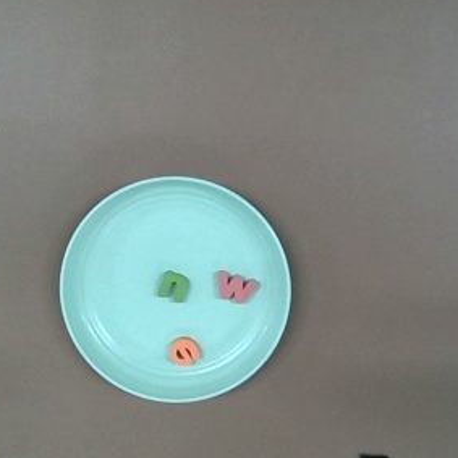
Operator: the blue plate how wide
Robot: about 7.8 inches
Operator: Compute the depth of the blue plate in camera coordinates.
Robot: about 21.6 inches
